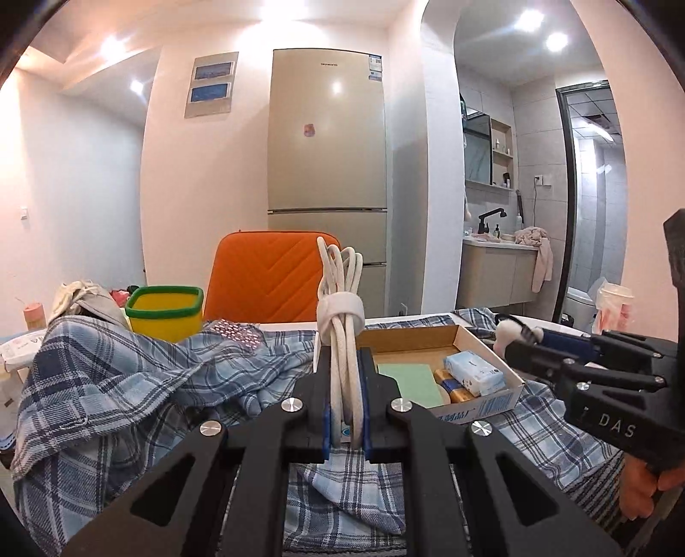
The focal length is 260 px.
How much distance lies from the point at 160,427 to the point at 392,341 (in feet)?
1.115

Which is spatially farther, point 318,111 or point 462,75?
point 462,75

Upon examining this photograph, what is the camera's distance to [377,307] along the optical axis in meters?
1.238

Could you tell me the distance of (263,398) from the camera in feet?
0.920

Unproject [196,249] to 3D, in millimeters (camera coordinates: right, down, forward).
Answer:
(-906, -228, 1459)

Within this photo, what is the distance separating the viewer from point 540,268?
1445 millimetres

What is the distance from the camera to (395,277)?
66.33 inches

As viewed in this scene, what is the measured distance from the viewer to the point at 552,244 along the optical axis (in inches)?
59.86

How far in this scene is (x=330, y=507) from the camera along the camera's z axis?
0.155 meters

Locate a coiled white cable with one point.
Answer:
[341, 300]

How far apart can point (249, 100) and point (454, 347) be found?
66.90 inches

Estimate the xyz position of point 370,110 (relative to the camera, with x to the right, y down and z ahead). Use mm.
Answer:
(130, -789, 988)

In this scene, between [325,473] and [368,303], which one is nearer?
[325,473]

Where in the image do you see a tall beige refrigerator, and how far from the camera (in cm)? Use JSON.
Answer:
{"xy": [328, 180], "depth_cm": 104.0}

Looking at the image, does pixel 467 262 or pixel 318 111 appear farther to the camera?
pixel 467 262

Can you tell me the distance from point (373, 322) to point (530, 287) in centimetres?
163.2

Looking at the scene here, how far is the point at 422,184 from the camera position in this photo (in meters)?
1.269

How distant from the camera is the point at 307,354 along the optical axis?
39.6 centimetres

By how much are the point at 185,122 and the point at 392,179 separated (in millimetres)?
1424

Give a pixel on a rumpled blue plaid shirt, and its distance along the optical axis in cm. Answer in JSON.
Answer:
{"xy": [141, 381], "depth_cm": 13.6}
